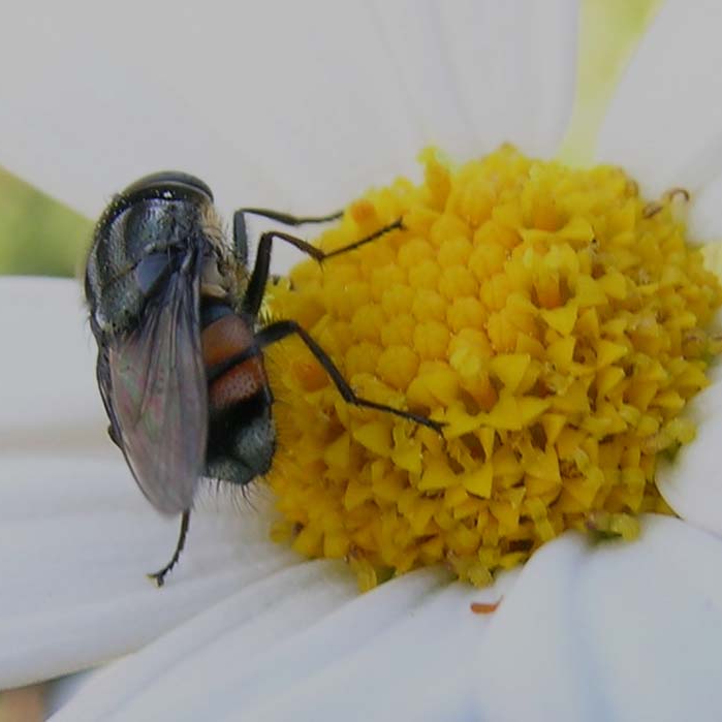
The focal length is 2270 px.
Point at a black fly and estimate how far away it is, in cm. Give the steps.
Pixel: (190, 339)
Edges: (162, 581), (175, 171)
Apparent span = sqrt((175 - 162)^2 + (581 - 171)^2) = 410 px
Actual span: about 1.0 cm
Depth = focal length * actual span / apparent span = 2270 * 1.0 / 410 = 5.5 cm
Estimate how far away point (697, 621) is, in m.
0.051
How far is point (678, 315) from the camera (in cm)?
6.0
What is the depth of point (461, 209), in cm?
6.4
